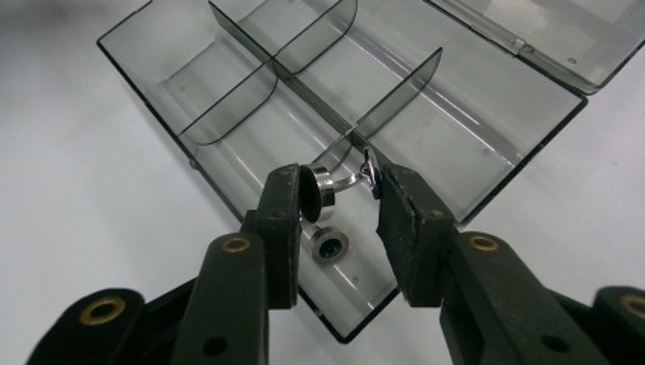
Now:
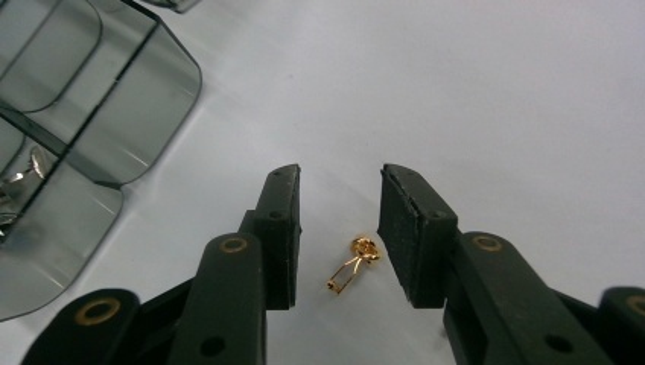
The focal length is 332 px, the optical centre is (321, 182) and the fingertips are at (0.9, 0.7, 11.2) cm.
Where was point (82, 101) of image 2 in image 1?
[396, 139]
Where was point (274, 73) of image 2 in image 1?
[596, 156]
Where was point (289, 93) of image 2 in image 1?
[613, 178]
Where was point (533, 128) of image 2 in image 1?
out of view
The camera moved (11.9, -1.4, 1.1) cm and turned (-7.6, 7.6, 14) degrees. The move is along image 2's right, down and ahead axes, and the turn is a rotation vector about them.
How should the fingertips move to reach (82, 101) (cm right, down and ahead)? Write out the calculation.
In image 1: (396, 139)
Lens distortion: small
With the camera's turn undone = (396, 139) rotated by (7.6, -7.6, -14) degrees = (335, 83)
Parallax in x = 335 - 82 = 253 px
Pixels from centre = 335 - 321 = 14 px
Depth = (focal length * move right - pixels from centre * move ahead) / parallax = (332 * 11.9 - 14 * 1.1) / 253 = (3950.8 - 15.4) / 253 = 3935.4 / 253 = 15.6 cm
Right of the camera = (x - centre x) * depth / focal length = (82 - 321) * 15.6 / 332 = -11.2 cm
Down from the camera = (y - centre y) * depth / focal length = (101 - 182) * 15.6 / 332 = -3.8 cm
Offset = (right, down, depth) - fingertips = (-11.2, -3.8, 15.6) - (0.9, 0.7, 11.2) = (-12.1, -4.5, 4.4) cm
Between the fingers? no
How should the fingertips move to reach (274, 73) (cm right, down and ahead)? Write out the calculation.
In image 1: (596, 156)
Lens distortion: small
With the camera's turn undone = (596, 156) rotated by (7.6, -7.6, -14) degrees = (518, 59)
Parallax in x = 518 - 274 = 244 px
Pixels from centre = 518 - 321 = 197 px
Depth = (focal length * move right - pixels from centre * move ahead) / parallax = (332 * 11.9 - 197 * 1.1) / 244 = (3950.8 - 216.7) / 244 = 3734.1 / 244 = 15.3 cm
Right of the camera = (x - centre x) * depth / focal length = (274 - 321) * 15.3 / 332 = -2.2 cm
Down from the camera = (y - centre y) * depth / focal length = (73 - 182) * 15.3 / 332 = -5.0 cm
Offset = (right, down, depth) - fingertips = (-2.2, -5.0, 15.3) - (0.9, 0.7, 11.2) = (-3.1, -5.7, 4.1) cm
Between the fingers? no
